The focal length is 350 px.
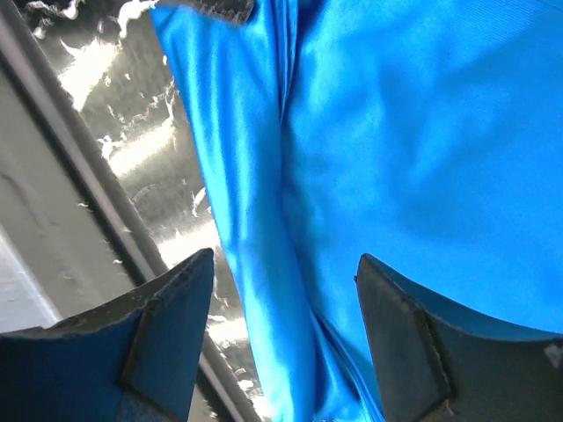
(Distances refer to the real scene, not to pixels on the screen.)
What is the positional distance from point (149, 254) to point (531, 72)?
0.791 ft

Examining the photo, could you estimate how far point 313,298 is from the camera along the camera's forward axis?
0.20m

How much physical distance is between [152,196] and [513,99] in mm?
201

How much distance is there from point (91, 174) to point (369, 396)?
0.766 feet

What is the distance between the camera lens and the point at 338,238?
0.598 feet

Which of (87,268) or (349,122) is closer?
(349,122)

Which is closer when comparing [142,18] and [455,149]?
[455,149]

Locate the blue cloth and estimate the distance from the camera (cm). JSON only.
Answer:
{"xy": [352, 157], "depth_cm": 16.5}

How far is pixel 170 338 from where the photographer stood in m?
0.10

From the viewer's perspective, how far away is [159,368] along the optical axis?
0.290 feet

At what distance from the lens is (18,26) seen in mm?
218

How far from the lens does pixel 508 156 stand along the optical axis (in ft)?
0.46

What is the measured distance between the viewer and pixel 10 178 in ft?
0.89

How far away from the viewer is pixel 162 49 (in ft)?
0.60

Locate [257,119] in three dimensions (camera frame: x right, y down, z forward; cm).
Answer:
(-1.3, -4.5, 16.1)

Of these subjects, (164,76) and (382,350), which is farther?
(164,76)

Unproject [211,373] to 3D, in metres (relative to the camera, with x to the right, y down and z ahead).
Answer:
(-0.057, 0.123, 0.266)

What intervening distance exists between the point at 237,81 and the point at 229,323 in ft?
0.52
